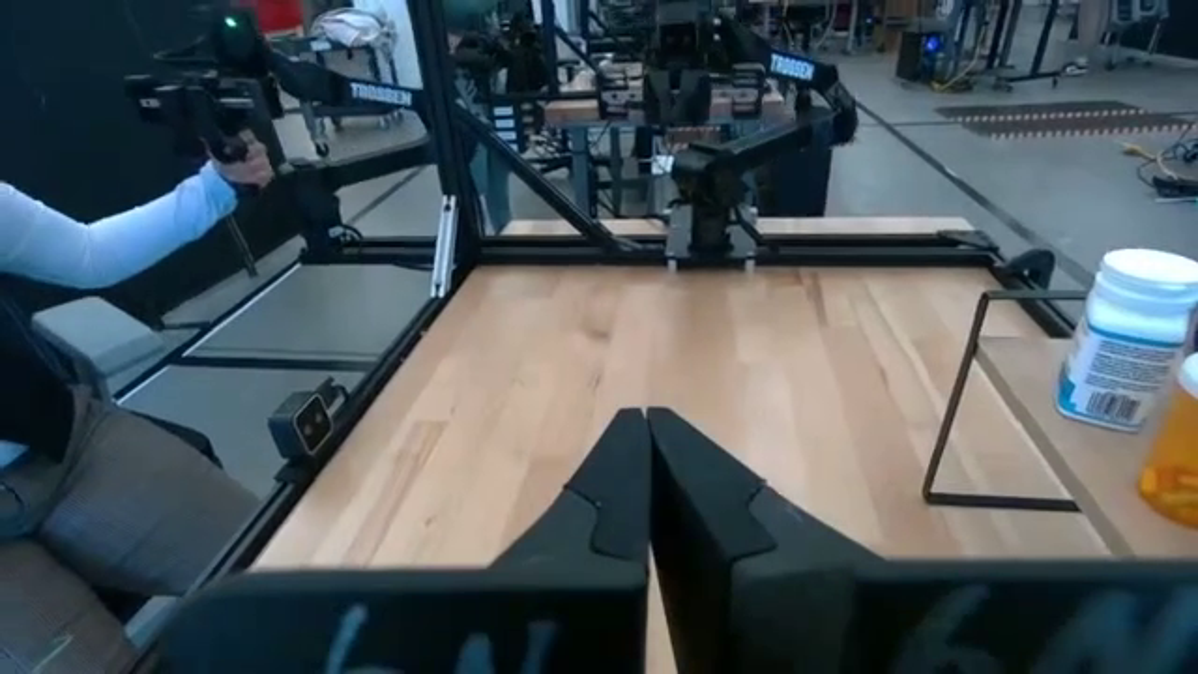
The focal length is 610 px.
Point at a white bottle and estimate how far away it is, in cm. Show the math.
Position in the image: (1133, 330)
Edge pixels: (1099, 423), (1162, 251)
Size in pixels = √((1162 - 1099)² + (423 - 251)²) = 183 px
True size ≈ 9.1 cm
Depth = focal length × true size / size in pixels = 610 × 9.1 / 183 = 30.3 cm
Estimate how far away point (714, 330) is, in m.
0.714
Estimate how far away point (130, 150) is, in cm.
242.4
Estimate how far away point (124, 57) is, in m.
2.408
